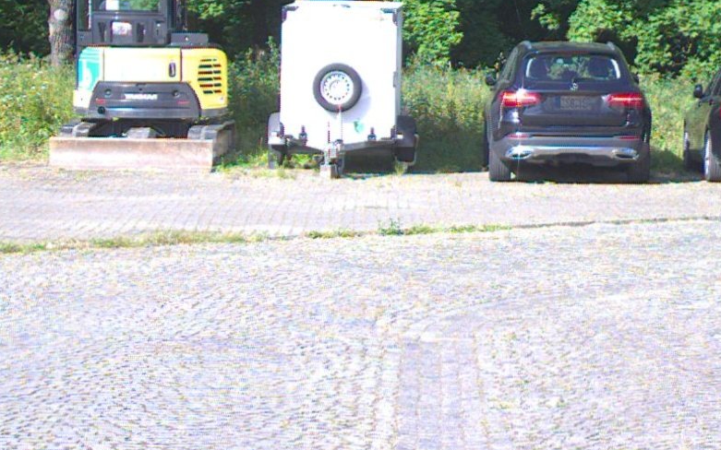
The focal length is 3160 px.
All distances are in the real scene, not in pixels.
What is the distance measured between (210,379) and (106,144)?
2265 centimetres

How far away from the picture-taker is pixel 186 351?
1722cm

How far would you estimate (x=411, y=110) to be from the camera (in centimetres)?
3774

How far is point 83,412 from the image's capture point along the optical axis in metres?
14.1

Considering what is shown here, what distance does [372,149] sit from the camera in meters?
37.1

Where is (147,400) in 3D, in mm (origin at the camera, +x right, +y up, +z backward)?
(-982, -805, -14639)

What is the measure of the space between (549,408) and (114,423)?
2.23 metres

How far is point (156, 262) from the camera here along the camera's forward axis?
24253 millimetres

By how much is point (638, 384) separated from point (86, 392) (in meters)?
2.69

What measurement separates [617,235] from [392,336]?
10.0m

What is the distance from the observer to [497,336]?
18.3 metres

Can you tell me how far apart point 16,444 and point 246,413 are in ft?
5.35

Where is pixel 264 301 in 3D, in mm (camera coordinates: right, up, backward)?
(-611, -482, -20206)

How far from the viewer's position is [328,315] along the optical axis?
1923cm

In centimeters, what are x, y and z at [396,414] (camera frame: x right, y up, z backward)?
(17, -87, -1460)

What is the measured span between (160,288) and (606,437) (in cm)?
790

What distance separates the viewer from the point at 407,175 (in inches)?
1494

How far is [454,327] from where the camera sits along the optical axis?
19.0 m
